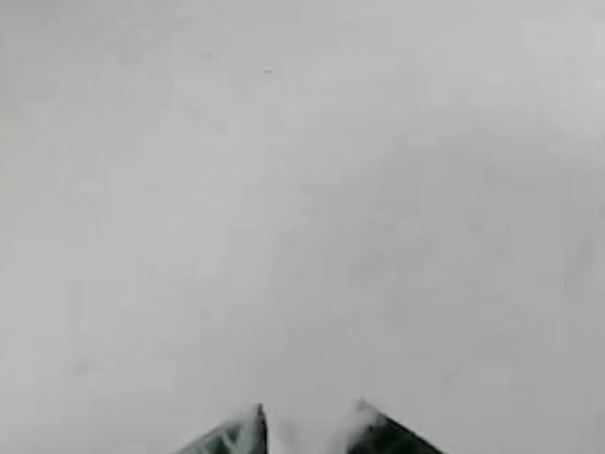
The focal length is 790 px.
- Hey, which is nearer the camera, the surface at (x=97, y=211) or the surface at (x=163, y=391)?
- the surface at (x=163, y=391)
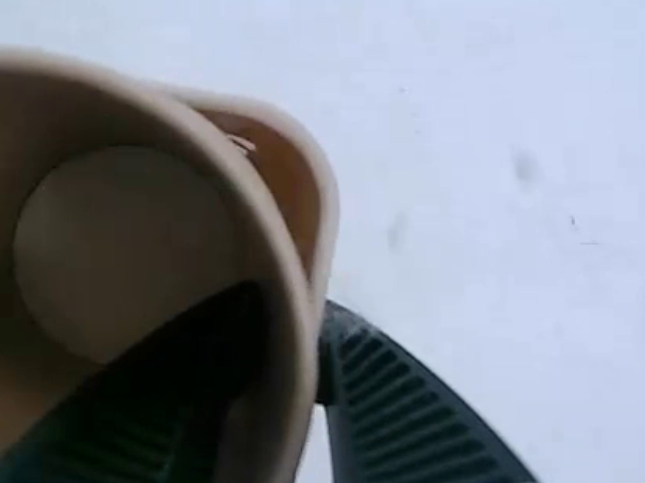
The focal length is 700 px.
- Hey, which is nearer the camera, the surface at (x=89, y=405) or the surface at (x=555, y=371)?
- the surface at (x=89, y=405)
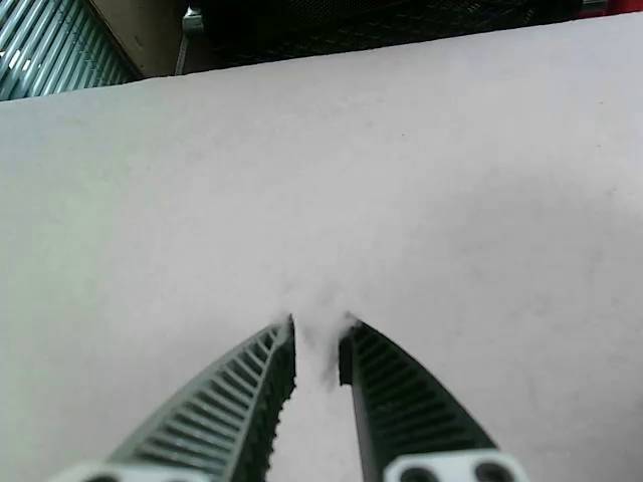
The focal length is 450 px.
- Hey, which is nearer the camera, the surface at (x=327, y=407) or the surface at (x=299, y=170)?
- the surface at (x=327, y=407)
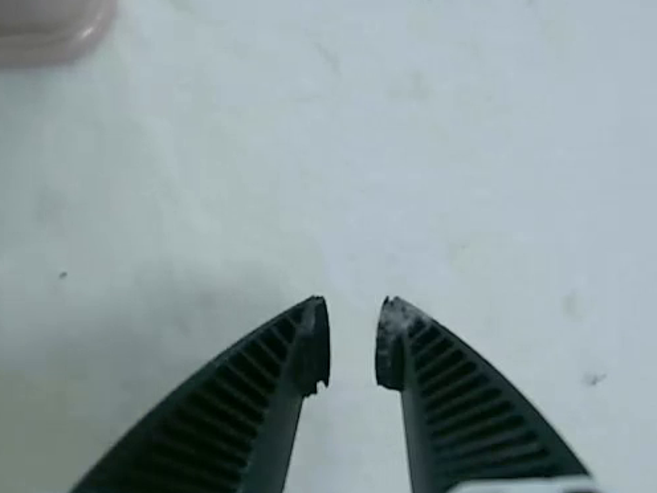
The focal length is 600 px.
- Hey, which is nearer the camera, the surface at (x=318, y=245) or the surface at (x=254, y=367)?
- the surface at (x=254, y=367)
